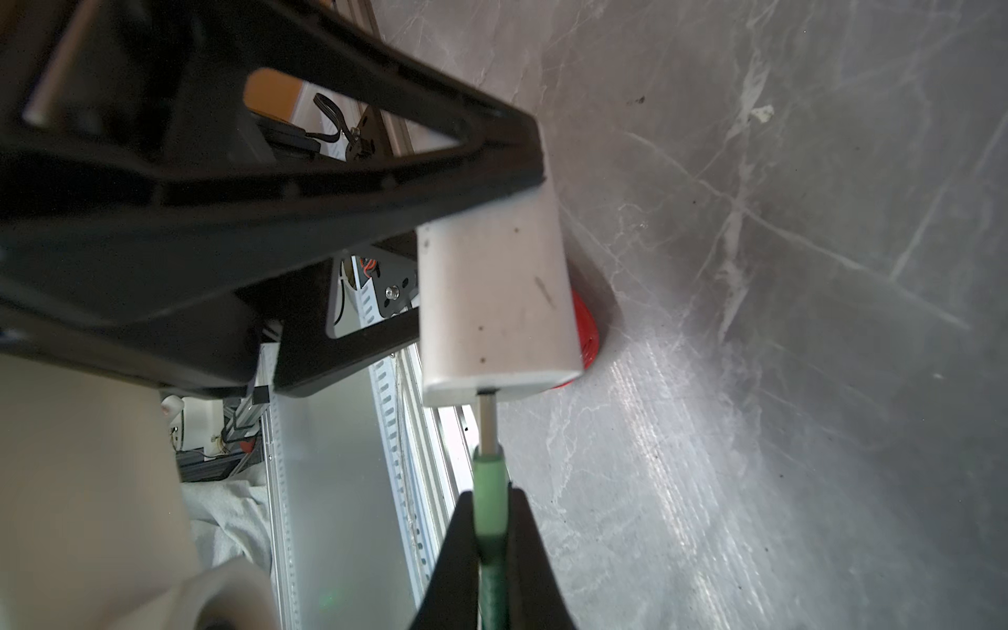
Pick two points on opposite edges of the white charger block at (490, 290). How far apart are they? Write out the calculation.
Actual size ~ 3.0 cm
Opposite edges: (420, 301), (568, 279)
Size in the image = sqrt((568 - 420)**2 + (301 - 279)**2) = 150 px
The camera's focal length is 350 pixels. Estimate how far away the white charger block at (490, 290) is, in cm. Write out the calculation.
Depth = focal length * actual size / size in the image = 350 * 3.0 / 150 = 7.0 cm
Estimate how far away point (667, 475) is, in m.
0.162
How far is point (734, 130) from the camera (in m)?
0.146
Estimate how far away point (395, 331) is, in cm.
11.6
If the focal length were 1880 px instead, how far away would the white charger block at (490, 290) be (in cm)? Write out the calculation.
Depth = focal length * actual size / size in the image = 1880 * 3.0 / 150 = 37.6 cm
